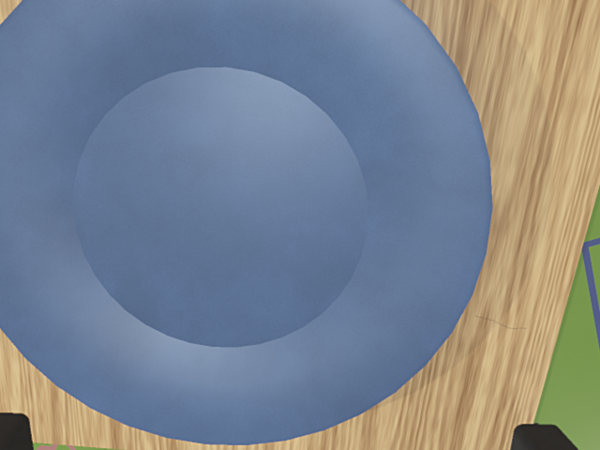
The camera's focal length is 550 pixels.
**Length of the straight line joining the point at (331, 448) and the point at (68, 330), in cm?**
Roughly 15.8 cm in a straight line.

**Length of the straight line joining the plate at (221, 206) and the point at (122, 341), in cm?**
Roughly 8.9 cm in a straight line.

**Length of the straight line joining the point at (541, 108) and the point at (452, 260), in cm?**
Roughly 7.6 cm in a straight line.

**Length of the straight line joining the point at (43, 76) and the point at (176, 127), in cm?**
Roughly 5.9 cm in a straight line.

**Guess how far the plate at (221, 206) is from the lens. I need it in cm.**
Approximately 25.5 cm.

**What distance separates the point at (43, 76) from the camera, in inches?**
Maybe 8.9 in.

